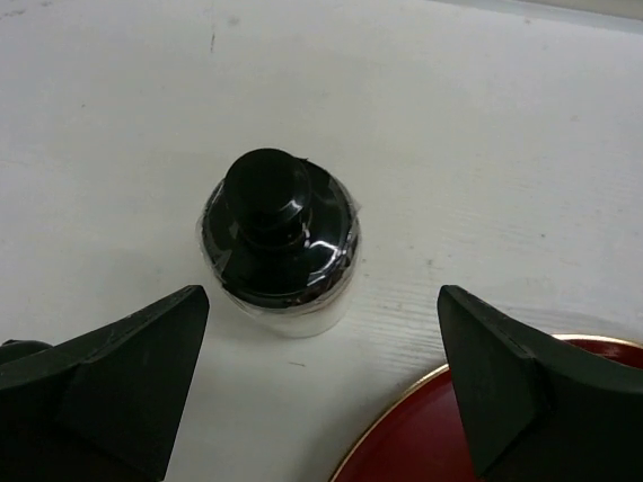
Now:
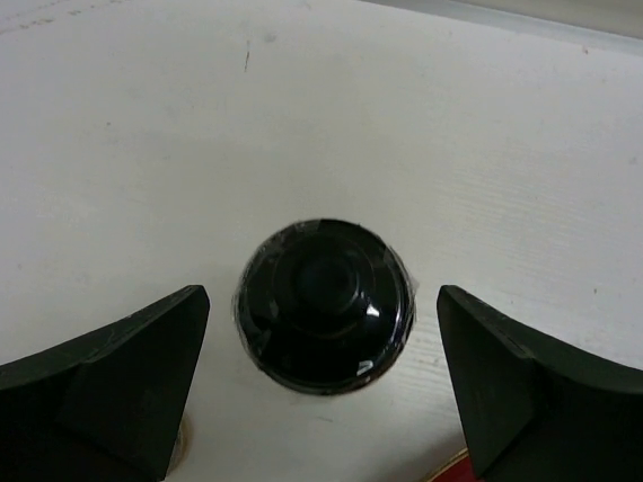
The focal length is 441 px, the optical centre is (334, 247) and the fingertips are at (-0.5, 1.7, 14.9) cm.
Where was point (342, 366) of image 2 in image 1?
[294, 279]
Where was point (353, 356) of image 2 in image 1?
[304, 269]
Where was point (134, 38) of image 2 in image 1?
[104, 26]
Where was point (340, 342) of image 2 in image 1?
[292, 257]
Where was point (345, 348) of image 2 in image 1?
[297, 262]
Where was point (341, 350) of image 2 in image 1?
[293, 264]
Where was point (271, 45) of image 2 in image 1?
[234, 28]
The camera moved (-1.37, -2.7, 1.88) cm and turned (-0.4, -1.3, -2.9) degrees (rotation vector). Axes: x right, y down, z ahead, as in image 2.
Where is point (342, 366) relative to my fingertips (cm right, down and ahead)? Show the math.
In image 1: (294, 279)
Lens distortion: small
With the camera's turn undone = (294, 279) rotated by (0.4, 1.3, 2.9) degrees = (303, 274)
Shift in y = 274 - 366 = -92 px
Pixels from centre = 274 - 247 = 27 px
Depth = (focal length * move down - pixels from centre * move ahead) / shift = (441 * (-2.7) - 27 * 1.88) / (-92) = (-1190.7 - 50.76) / (-92) = -1241.46 / (-92) = 13.5 cm
Right of the camera = (x - centre x) * depth / focal length = (342 - 334) * 13.5 / 441 = 0.2 cm
Down from the camera = (y - centre y) * depth / focal length = (366 - 247) * 13.5 / 441 = 3.6 cm
Offset = (right, down, depth) - fingertips = (0.2, 3.6, 13.5) - (-0.5, 1.7, 14.9) = (0.7, 1.9, -1.4) cm
If I closed now, would that point be between the fingertips? yes
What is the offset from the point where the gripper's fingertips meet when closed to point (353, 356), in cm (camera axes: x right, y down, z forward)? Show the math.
In image 1: (304, 269)
Lens distortion: small
With the camera's turn undone = (304, 269) rotated by (0.4, 1.3, 2.9) degrees = (313, 265)
Shift in y = 265 - 356 = -91 px
Pixels from centre = 265 - 247 = 18 px
Depth = (focal length * move down - pixels from centre * move ahead) / shift = (441 * (-2.7) - 18 * 1.88) / (-91) = (-1190.7 - 33.84) / (-91) = -1224.54 / (-91) = 13.5 cm
Right of the camera = (x - centre x) * depth / focal length = (353 - 334) * 13.5 / 441 = 0.6 cm
Down from the camera = (y - centre y) * depth / focal length = (356 - 247) * 13.5 / 441 = 3.3 cm
Offset = (right, down, depth) - fingertips = (0.6, 3.3, 13.5) - (-0.5, 1.7, 14.9) = (1.1, 1.6, -1.4) cm
If I closed now, would that point be between the fingertips? yes
